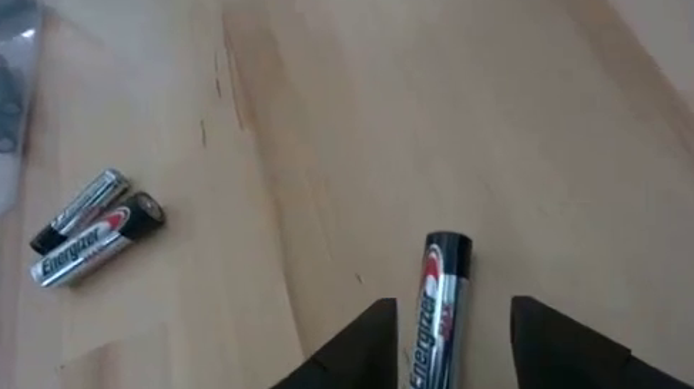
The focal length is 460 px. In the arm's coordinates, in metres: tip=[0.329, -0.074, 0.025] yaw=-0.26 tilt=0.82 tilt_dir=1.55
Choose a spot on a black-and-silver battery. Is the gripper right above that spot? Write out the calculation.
Black-and-silver battery: at (449, 247)
Spot straight below the gripper: (462, 339)
Error right in the picture ≈ -0.002 m
Error up in the picture ≈ 0.025 m
Picture right, in the arm's axes = (cos(yaw), sin(yaw)) = (cos(-0.26), sin(-0.26)) = (0.966, -0.257)
Picture up, in the arm's axes = (-sin(yaw), cos(yaw)) = (0.257, 0.966)
Move = error right * picture right + error up * picture up = -0.002 * (0.966, -0.257) + 0.025 * (0.257, 0.966) = (0.004, 0.025) m
New position = tip + move = (0.329, -0.074) + (0.004, 0.025) = (0.333, -0.049) m
Length of the move = sqrt(0.004^2 + 0.025^2) = 0.025 m
Lined up (within 0.02 m)? 0.025 >= 0.02, so no
